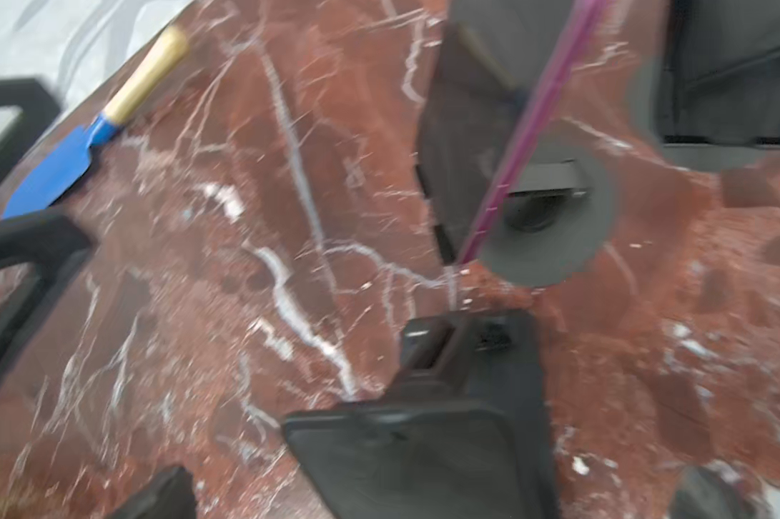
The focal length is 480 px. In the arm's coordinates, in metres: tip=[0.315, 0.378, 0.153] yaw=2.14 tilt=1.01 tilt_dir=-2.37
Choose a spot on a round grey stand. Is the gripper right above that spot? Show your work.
Round grey stand: pixel (554, 231)
Spot straight below the gripper: (489, 494)
Offset right in the image ≈ 0.024 m
Offset up in the image ≈ 0.116 m
Image right, in the arm's axes = (cos(yaw), sin(yaw)) = (cos(2.14), sin(2.14)) = (-0.539, 0.842)
Image up, in the arm's axes = (-sin(yaw), cos(yaw)) = (-0.842, -0.539)
Move = offset right * image right + offset up * image up = 0.024 * (-0.539, 0.842) + 0.116 * (-0.842, -0.539) = (-0.111, -0.042) m
Goal = tip + move = (0.315, 0.378) + (-0.111, -0.042) = (0.204, 0.336) m
Length of the move = sqrt((-0.111)^2 + (-0.042)^2) = 0.119 m
Lined up (within 0.02 m)? 0.119 >= 0.02, so no
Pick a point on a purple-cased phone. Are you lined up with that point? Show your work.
Purple-cased phone: pixel (517, 25)
Spot straight below the gripper: (489, 494)
Offset right in the image ≈ 0.025 m
Offset up in the image ≈ 0.115 m
Image right, in the arm's axes = (cos(yaw), sin(yaw)) = (cos(2.14), sin(2.14)) = (-0.539, 0.842)
Image up, in the arm's axes = (-sin(yaw), cos(yaw)) = (-0.842, -0.539)
Move = offset right * image right + offset up * image up = 0.025 * (-0.539, 0.842) + 0.115 * (-0.842, -0.539) = (-0.110, -0.041) m
Goal = tip + move = (0.315, 0.378) + (-0.110, -0.041) = (0.205, 0.337) m
Length of the move = sqrt((-0.110)^2 + (-0.041)^2) = 0.117 m
Lined up (within 0.02 m)? 0.117 >= 0.02, so no
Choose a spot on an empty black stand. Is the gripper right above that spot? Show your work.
Empty black stand: pixel (451, 462)
Spot straight below the gripper: (489, 494)
Offset right in the image ≈ -0.009 m
Offset up in the image ≈ 0.007 m
Image right, in the arm's axes = (cos(yaw), sin(yaw)) = (cos(2.14), sin(2.14)) = (-0.539, 0.842)
Image up, in the arm's axes = (-sin(yaw), cos(yaw)) = (-0.842, -0.539)
Move = offset right * image right + offset up * image up = -0.009 * (-0.539, 0.842) + 0.007 * (-0.842, -0.539) = (-0.001, -0.011) m
Goal = tip + move = (0.315, 0.378) + (-0.001, -0.011) = (0.314, 0.367) m
Length of the move = sqrt((-0.001)^2 + (-0.011)^2) = 0.011 m
Lined up (within 0.02 m)? 0.011 < 0.02, so yes
